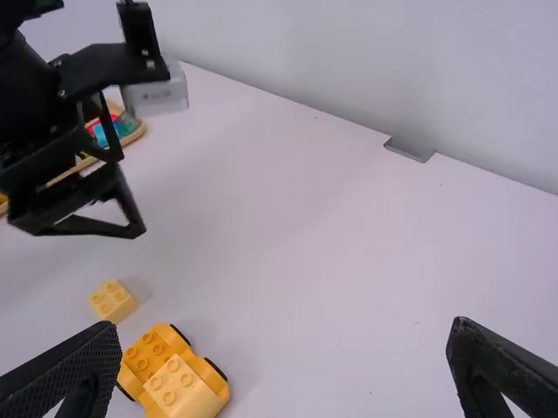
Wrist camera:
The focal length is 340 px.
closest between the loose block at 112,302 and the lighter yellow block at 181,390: the lighter yellow block
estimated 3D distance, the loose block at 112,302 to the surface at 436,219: 0.35 meters
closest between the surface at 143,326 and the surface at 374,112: the surface at 143,326
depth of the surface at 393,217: 0.39 meters
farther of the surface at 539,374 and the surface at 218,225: the surface at 218,225
